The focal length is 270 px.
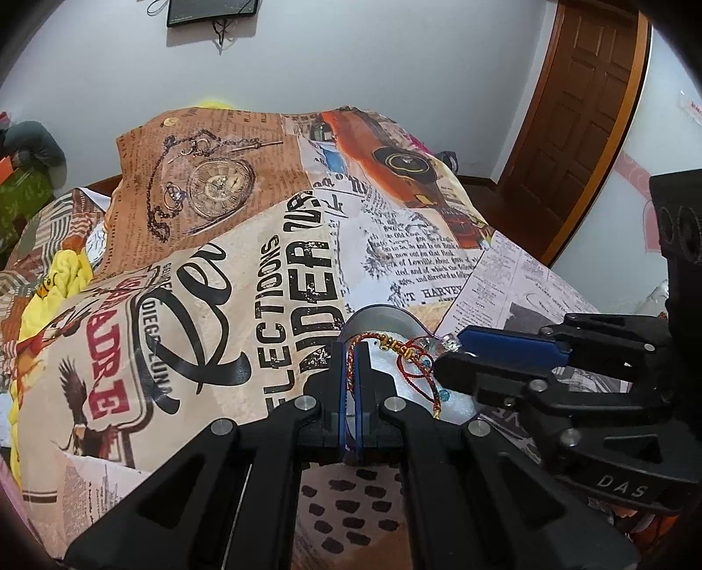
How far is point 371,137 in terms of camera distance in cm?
62.6

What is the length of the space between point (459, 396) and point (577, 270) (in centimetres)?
122.5

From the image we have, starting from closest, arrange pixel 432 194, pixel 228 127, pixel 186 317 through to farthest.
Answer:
1. pixel 186 317
2. pixel 228 127
3. pixel 432 194

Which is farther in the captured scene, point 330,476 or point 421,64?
point 421,64

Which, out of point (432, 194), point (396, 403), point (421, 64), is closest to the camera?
point (396, 403)

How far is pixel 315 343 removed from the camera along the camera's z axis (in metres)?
0.19

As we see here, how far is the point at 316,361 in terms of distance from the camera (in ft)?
0.58

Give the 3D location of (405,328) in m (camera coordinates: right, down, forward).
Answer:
(0.036, 0.031, 0.176)

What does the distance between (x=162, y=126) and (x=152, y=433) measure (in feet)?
1.79

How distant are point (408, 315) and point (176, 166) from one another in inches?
18.46

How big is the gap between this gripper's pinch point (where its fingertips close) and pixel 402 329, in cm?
5.8

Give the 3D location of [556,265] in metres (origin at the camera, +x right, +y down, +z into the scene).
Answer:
(0.989, -0.080, 1.024)

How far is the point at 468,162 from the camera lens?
1.80 m

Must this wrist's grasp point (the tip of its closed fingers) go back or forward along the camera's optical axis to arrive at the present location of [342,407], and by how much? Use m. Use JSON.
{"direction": "back", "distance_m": 0.051}

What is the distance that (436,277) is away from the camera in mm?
256

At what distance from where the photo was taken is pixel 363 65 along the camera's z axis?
1.05 metres

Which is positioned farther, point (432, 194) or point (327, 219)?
point (432, 194)

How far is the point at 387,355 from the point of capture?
0.531 ft

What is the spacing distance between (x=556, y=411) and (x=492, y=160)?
233.7 centimetres

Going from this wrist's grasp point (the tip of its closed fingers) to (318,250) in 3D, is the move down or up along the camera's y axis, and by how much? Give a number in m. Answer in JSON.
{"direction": "up", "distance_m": 0.064}

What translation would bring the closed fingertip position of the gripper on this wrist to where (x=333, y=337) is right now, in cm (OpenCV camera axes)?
(-1.3, 0.6, 6.4)

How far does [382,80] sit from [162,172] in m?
1.28

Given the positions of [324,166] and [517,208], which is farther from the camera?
[517,208]

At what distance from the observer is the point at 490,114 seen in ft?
4.84

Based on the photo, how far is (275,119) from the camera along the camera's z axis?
2.021 ft

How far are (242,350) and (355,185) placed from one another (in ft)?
1.01

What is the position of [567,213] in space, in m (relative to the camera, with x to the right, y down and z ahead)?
(1.472, -0.468, 1.354)
